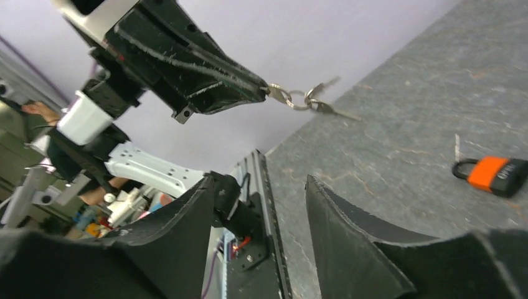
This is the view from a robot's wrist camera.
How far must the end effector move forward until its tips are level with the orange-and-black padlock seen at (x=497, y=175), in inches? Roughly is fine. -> 3 inches
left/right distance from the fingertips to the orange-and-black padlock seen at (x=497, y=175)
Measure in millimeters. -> Right 265 millimeters
